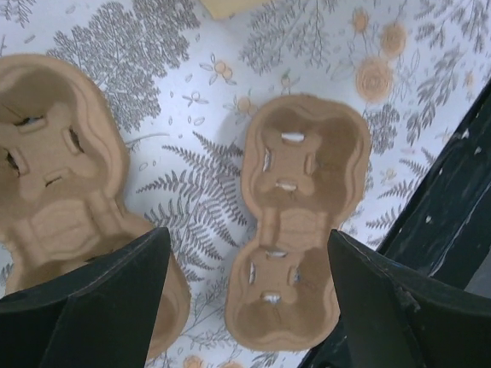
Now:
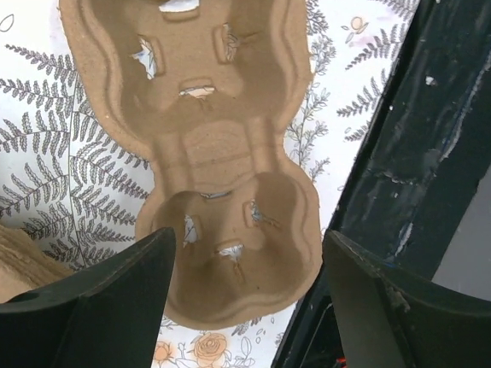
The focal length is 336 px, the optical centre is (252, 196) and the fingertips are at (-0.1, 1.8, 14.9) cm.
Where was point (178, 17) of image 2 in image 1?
[290, 143]
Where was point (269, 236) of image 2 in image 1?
[301, 295]
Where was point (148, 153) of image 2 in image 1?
[260, 215]
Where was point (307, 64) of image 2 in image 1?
[361, 191]
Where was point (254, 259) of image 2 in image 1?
[288, 309]
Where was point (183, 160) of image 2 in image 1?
[273, 225]
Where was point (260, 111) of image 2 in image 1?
[325, 209]
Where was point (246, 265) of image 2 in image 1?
[282, 311]
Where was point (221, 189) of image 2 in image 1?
[290, 250]
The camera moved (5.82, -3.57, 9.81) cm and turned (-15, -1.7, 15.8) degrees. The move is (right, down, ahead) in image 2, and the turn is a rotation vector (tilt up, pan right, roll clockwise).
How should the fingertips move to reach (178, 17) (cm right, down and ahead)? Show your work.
Same point in image 1: (290, 143)
Lens distortion: small
Without the rotation = (290, 143) rotated by (15, 1.7, -15.8) degrees = (274, 37)
Shift in x = 274 - 178 = 96 px
Pixels from centre = 274 - 252 = 22 px
Depth = (focal length * move right - pixels from centre * move ahead) / shift = (336 * 5.82 - 22 * 9.81) / 96 = (1955.52 - 215.82) / 96 = 1739.7 / 96 = 18.1 cm
Right of the camera: about -4.0 cm
Down from the camera: about -9.8 cm
From the fingertips = (right, down, depth) - fingertips = (-4.0, -9.8, 18.1) - (-0.1, 1.8, 14.9) = (-3.9, -11.6, 3.2) cm
Between the fingers? no
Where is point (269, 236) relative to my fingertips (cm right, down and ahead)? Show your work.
Same point in image 1: (301, 295)
Lens distortion: small
Without the rotation = (301, 295) rotated by (15, 1.7, -15.8) degrees = (322, 188)
Shift in x = 322 - 269 = 53 px
Pixels from centre = 322 - 252 = 70 px
Depth = (focal length * move right - pixels from centre * move ahead) / shift = (336 * 5.82 - 70 * 9.81) / 53 = (1955.52 - 686.7) / 53 = 1268.82 / 53 = 23.9 cm
Right of the camera = (x - centre x) * depth / focal length = (269 - 252) * 23.9 / 336 = 1.2 cm
Down from the camera = (y - centre y) * depth / focal length = (236 - 196) * 23.9 / 336 = 2.8 cm
From the fingertips = (right, down, depth) - fingertips = (1.2, 2.8, 23.9) - (-0.1, 1.8, 14.9) = (1.3, 1.0, 9.0) cm
Between the fingers? no
